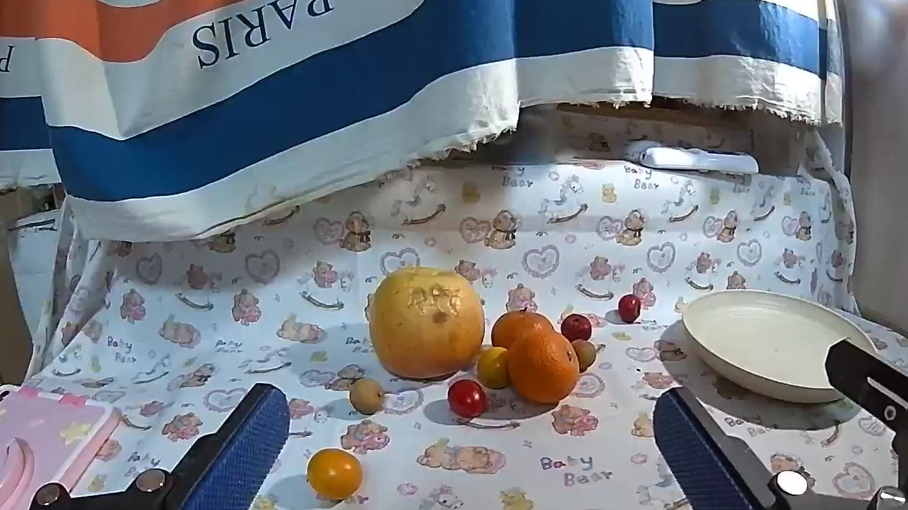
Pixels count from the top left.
- How wide does the hand have to open to take the large yellow pomelo? Report lengths in millimetres. Answer in JSON.
- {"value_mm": 81}
- In the real world, how wide is the small orange fruit located at (542, 359)? Report lengths in millimetres. Answer in JSON.
- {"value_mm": 46}
- Quick one: depth of the cream plate? Report lengths in millimetres. Answer in JSON.
- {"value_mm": 322}
